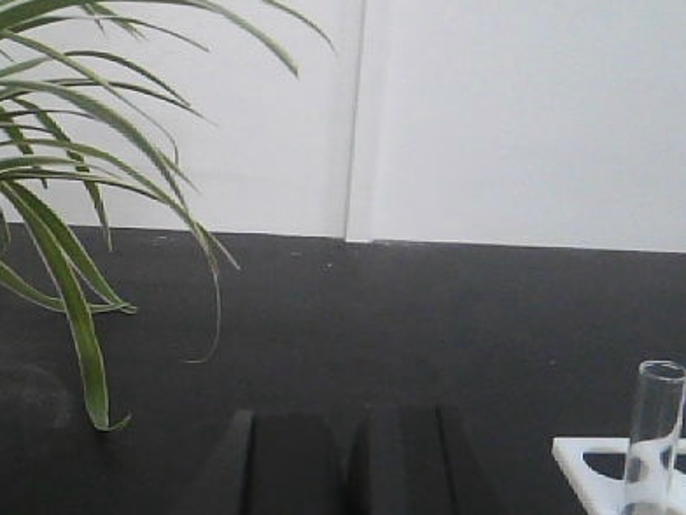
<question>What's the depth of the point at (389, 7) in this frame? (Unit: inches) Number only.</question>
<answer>31.3</answer>
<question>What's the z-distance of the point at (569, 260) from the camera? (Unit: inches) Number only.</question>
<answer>33.7</answer>
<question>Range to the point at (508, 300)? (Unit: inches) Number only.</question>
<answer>28.9</answer>
